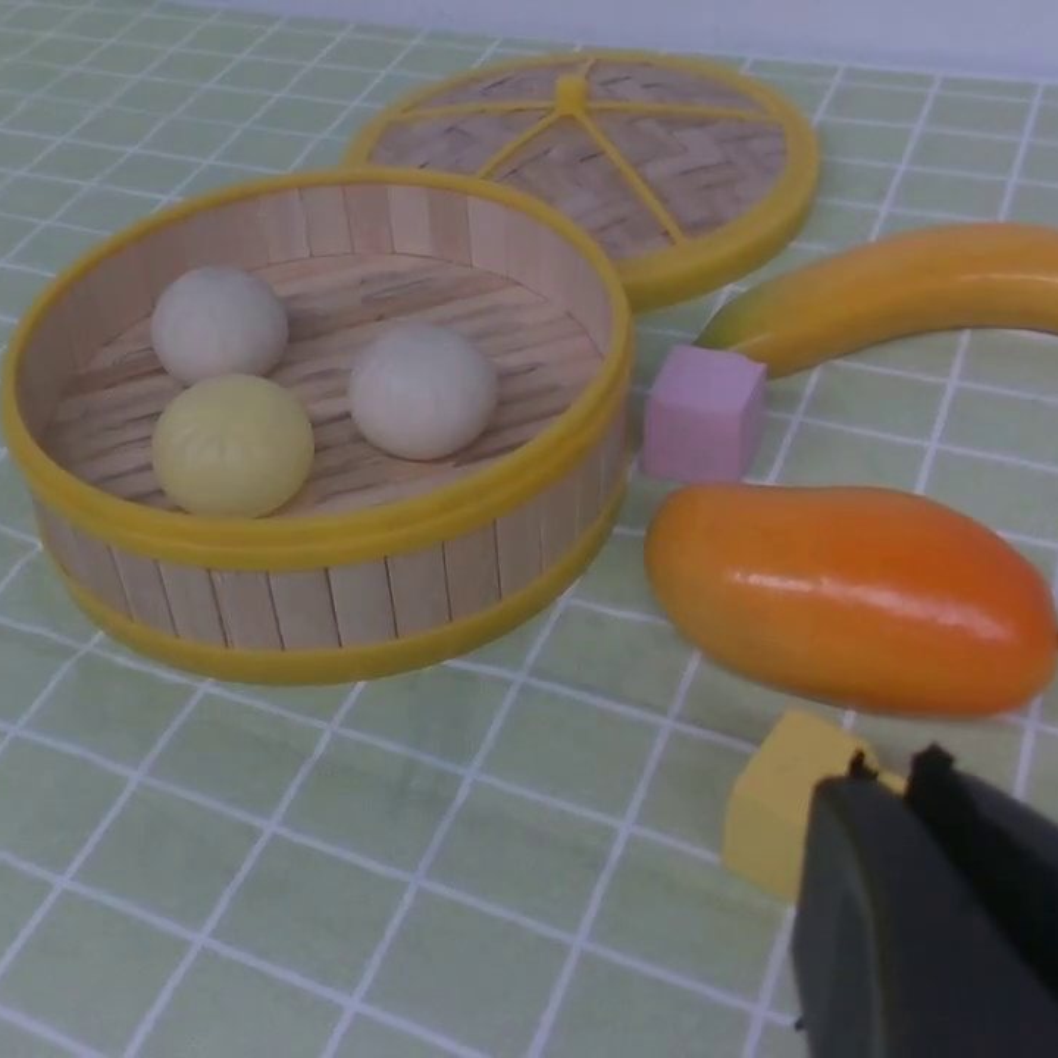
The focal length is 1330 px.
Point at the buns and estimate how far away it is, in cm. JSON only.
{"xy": [218, 322], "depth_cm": 49.0}
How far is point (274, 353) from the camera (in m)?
0.51
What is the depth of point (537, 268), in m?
0.52
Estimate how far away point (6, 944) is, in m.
0.38
